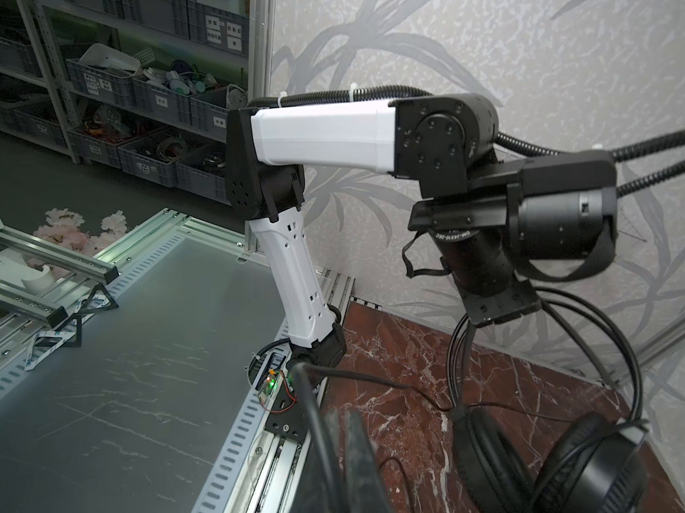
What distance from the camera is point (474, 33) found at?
0.483m

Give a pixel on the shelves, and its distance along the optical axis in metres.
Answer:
[58, 83], 1.997 metres

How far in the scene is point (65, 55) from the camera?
1960mm

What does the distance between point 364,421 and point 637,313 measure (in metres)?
0.683

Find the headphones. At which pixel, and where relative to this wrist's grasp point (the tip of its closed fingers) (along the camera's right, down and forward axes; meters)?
(582, 467), offset (0.193, 0.105, 0.138)

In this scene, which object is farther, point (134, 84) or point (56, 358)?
point (134, 84)

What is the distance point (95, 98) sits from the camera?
6.272 feet

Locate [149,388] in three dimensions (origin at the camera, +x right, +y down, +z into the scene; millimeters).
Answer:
(-328, 210, 485)

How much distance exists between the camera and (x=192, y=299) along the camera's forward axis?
637mm

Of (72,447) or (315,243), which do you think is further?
(315,243)

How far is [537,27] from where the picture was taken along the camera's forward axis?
0.462 metres

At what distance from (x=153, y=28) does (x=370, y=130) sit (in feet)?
6.886

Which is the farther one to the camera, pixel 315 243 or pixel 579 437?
pixel 315 243

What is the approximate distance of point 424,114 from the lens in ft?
0.691

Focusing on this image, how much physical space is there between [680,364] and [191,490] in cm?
100.9

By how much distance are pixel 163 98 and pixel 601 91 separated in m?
2.181

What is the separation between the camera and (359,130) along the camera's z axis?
0.239 metres

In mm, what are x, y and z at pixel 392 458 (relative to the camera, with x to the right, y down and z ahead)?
(86, 325, 497)

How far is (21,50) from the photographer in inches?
74.92
